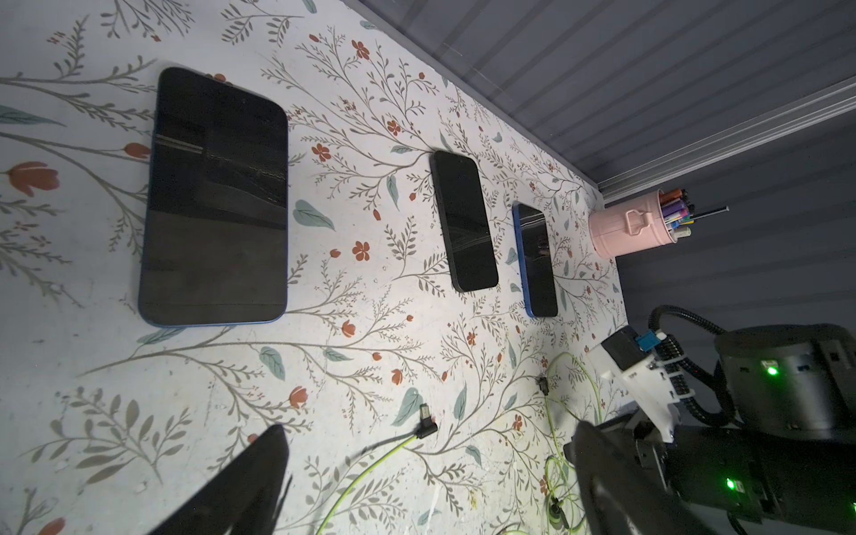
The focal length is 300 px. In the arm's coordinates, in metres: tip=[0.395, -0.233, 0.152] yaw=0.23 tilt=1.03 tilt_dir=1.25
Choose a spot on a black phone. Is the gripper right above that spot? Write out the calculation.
Black phone: pixel (474, 272)
Spot straight below the gripper: (290, 411)
Offset right in the image ≈ 0.170 m
Offset up in the image ≈ 0.122 m
Image right, in the arm's axes = (cos(yaw), sin(yaw)) = (cos(0.23), sin(0.23)) = (0.974, 0.228)
Image up, in the arm's axes = (-sin(yaw), cos(yaw)) = (-0.228, 0.974)
Move = offset right * image right + offset up * image up = 0.170 * (0.974, 0.228) + 0.122 * (-0.228, 0.974) = (0.138, 0.158) m
Target = tip + move = (0.395, -0.233) + (0.138, 0.158) = (0.533, -0.075) m
Distance to move = sqrt(0.138^2 + 0.158^2) = 0.210 m
Lined up (within 0.02 m)? 0.210 >= 0.02, so no
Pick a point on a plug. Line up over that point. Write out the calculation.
Plug: pixel (426, 428)
Spot straight below the gripper: (290, 411)
Offset right in the image ≈ 0.108 m
Offset up in the image ≈ -0.017 m
Image right, in the arm's axes = (cos(yaw), sin(yaw)) = (cos(0.23), sin(0.23)) = (0.974, 0.228)
Image up, in the arm's axes = (-sin(yaw), cos(yaw)) = (-0.228, 0.974)
Move = offset right * image right + offset up * image up = 0.108 * (0.974, 0.228) + (-0.017) * (-0.228, 0.974) = (0.109, 0.008) m
Target = tip + move = (0.395, -0.233) + (0.109, 0.008) = (0.504, -0.225) m
Distance to move = sqrt(0.109^2 + 0.008^2) = 0.109 m
Lined up to begin with (within 0.02 m)? 0.109 >= 0.02, so no
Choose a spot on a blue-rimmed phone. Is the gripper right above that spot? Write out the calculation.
Blue-rimmed phone: pixel (530, 221)
Spot straight below the gripper: (290, 411)
Offset right in the image ≈ 0.287 m
Offset up in the image ≈ 0.216 m
Image right, in the arm's axes = (cos(yaw), sin(yaw)) = (cos(0.23), sin(0.23)) = (0.974, 0.228)
Image up, in the arm's axes = (-sin(yaw), cos(yaw)) = (-0.228, 0.974)
Move = offset right * image right + offset up * image up = 0.287 * (0.974, 0.228) + 0.216 * (-0.228, 0.974) = (0.230, 0.276) m
Target = tip + move = (0.395, -0.233) + (0.230, 0.276) = (0.625, 0.043) m
Distance to move = sqrt(0.230^2 + 0.276^2) = 0.359 m
Lined up (within 0.02 m)? 0.359 >= 0.02, so no
